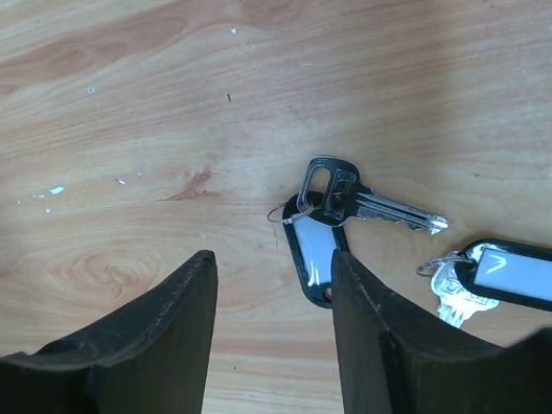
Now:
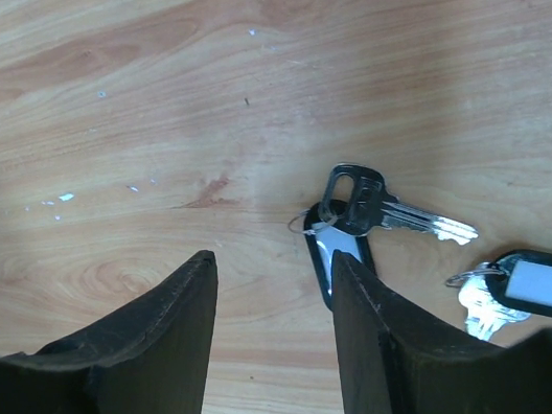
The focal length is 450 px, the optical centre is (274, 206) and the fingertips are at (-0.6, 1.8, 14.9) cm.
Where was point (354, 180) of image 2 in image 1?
[331, 172]
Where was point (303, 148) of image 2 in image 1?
[282, 141]
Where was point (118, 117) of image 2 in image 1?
[107, 112]
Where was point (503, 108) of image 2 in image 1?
[468, 103]
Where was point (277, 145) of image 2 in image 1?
[258, 139]
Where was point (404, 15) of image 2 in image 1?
[375, 14]
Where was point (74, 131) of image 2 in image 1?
[65, 125]
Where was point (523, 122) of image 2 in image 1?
[487, 116]
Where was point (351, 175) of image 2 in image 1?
[328, 167]
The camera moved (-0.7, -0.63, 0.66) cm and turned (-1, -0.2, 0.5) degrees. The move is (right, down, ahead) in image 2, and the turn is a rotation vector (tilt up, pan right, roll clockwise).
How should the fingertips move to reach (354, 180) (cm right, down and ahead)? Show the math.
Match in image 1: (331, 172)
Lens distortion: small
Without the rotation = (331, 172) rotated by (1, 0.2, -0.5) degrees = (332, 164)
Shift in x = 332 − 354 = -22 px
Pixels from centre = 332 − 274 = 58 px
Depth = (focal length × move right − pixels from centre × move ahead) ÷ shift = (450 × (-0.7) − 58 × 0.66) ÷ (-22) = (-315 − 38.28) ÷ (-22) = -353.28 ÷ (-22) = 16.1 cm
Right of the camera = (x − centre x) × depth ÷ focal length = (354 − 274) × 16.1 ÷ 450 = 2.9 cm
Down from the camera = (y − centre y) × depth ÷ focal length = (180 − 206) × 16.1 ÷ 450 = -0.9 cm
From the fingertips = (right, down, depth) − fingertips = (2.9, -0.9, 16.1) − (-0.6, 1.8, 14.9) = (3.5, -2.7, 1.2) cm
If I closed now, would that point be between the fingertips? no
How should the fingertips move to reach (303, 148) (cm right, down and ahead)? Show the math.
Match in image 1: (282, 141)
Lens distortion: small
Without the rotation = (282, 141) rotated by (1, 0.2, -0.5) degrees = (283, 133)
Shift in x = 283 − 303 = -20 px
Pixels from centre = 283 − 274 = 9 px
Depth = (focal length × move right − pixels from centre × move ahead) ÷ shift = (450 × (-0.7) − 9 × 0.66) ÷ (-20) = (-315 − 5.94) ÷ (-20) = -320.94 ÷ (-20) = 16.0 cm
Right of the camera = (x − centre x) × depth ÷ focal length = (303 − 274) × 16.0 ÷ 450 = 1.0 cm
Down from the camera = (y − centre y) × depth ÷ focal length = (148 − 206) × 16.0 ÷ 450 = -2.1 cm
From the fingertips = (right, down, depth) − fingertips = (1.0, -2.1, 16.0) − (-0.6, 1.8, 14.9) = (1.6, -3.9, 1.1) cm
If I closed now, would that point be between the fingertips? no
